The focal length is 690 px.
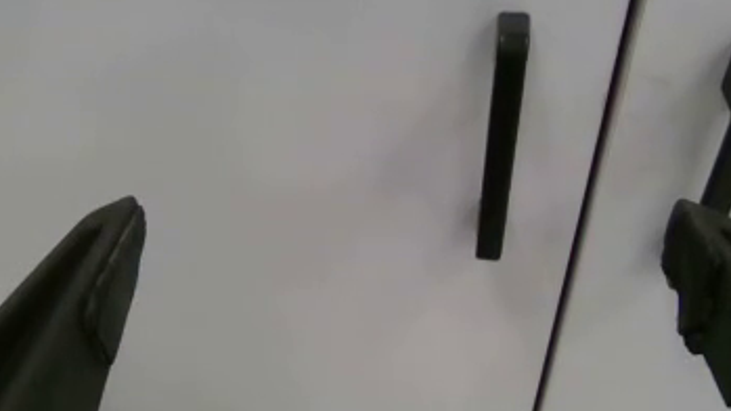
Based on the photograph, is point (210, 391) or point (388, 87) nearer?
point (388, 87)

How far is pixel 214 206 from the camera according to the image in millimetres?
297

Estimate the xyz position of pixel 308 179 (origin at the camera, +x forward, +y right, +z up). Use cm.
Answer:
(27.9, -2.3, 1.0)

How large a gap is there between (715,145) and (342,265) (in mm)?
155

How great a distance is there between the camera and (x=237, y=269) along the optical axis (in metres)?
0.32

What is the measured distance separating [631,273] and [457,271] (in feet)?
0.23

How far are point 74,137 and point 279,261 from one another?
0.336 ft

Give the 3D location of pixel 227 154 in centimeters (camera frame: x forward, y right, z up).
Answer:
(27.9, -5.6, 2.1)

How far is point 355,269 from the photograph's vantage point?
0.996 feet

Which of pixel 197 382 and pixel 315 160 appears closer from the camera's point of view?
pixel 315 160

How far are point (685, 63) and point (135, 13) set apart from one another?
0.628 ft

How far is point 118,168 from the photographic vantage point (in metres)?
0.29

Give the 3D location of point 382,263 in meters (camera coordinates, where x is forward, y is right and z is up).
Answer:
(0.299, 0.007, -0.025)

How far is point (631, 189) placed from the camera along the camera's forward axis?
25.6 centimetres

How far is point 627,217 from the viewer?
26.2cm

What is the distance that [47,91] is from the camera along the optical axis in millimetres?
277

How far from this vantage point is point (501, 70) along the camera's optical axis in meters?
0.22

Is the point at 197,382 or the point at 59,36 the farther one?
the point at 197,382

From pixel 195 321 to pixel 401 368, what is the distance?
10.7 centimetres

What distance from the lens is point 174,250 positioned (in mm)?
318

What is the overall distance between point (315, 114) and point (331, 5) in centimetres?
4.3
